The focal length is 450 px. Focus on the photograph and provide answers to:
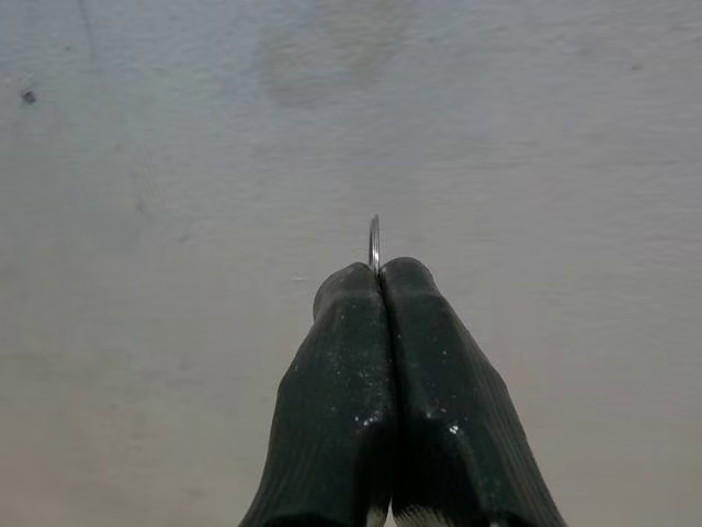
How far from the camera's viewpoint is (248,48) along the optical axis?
0.817 ft

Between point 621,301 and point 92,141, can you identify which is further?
point 92,141

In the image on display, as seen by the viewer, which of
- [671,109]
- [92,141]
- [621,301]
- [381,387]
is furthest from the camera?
[92,141]

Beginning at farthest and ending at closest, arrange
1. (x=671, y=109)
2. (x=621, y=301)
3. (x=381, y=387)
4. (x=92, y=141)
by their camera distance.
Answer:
(x=92, y=141) > (x=621, y=301) > (x=671, y=109) > (x=381, y=387)

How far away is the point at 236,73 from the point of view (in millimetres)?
257

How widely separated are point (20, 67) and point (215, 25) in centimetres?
14.7

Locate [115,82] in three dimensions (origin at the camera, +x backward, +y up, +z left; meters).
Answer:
(-0.278, 0.110, 0.148)

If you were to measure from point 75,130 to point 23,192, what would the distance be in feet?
0.28

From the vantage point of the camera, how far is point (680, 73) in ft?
0.68

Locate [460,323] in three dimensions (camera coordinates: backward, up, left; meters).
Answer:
(-0.074, -0.011, -0.018)

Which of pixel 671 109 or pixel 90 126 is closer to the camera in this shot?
pixel 671 109

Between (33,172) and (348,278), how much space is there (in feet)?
1.13

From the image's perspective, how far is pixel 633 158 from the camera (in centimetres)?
22.8

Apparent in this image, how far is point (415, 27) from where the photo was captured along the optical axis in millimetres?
225

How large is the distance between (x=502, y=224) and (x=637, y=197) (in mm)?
70

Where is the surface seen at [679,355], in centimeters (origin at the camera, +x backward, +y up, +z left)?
(-27.1, -6.0, -20.4)

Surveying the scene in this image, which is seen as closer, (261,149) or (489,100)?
(489,100)

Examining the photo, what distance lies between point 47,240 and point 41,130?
98mm

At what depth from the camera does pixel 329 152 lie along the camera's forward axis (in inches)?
10.44

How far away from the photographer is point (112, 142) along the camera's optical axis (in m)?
0.30

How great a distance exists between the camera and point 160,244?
333mm

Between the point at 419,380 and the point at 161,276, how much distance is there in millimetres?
329

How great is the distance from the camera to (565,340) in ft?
0.94
